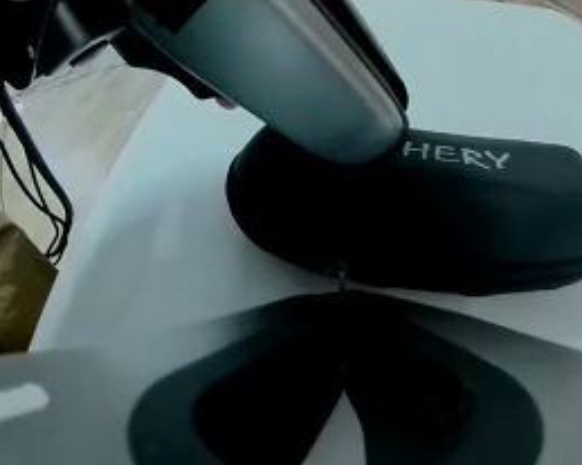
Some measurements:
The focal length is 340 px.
> Which is closer to where the photo was taken from, the spot at pixel (279, 99) or the spot at pixel (275, 270)?
(A) the spot at pixel (279, 99)
(B) the spot at pixel (275, 270)
(A) the spot at pixel (279, 99)
> Quick sanity check: the spot at pixel (149, 174) more than 0.43 m out from the camera?
(A) Yes
(B) No
(B) No
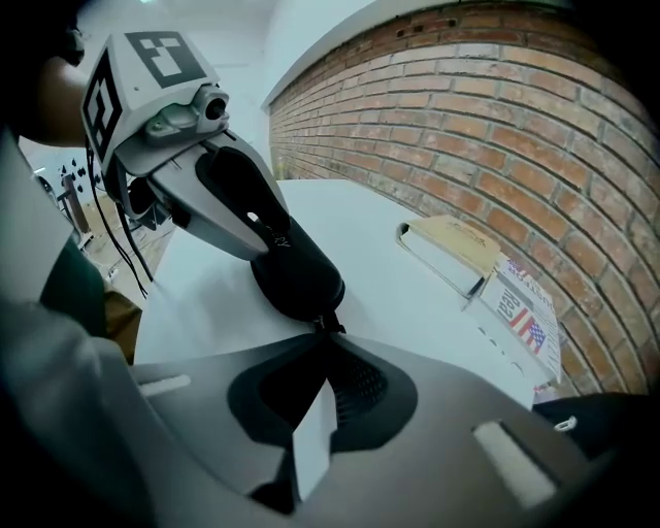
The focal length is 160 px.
> Which is closer to where the photo was taken from, the spot at pixel (470, 243) or the spot at pixel (228, 286)?
(A) the spot at pixel (470, 243)
(B) the spot at pixel (228, 286)
(B) the spot at pixel (228, 286)
> Quick sanity check: the spot at pixel (414, 155) more than 0.29 m out from the camera?
(A) Yes
(B) No
(A) Yes
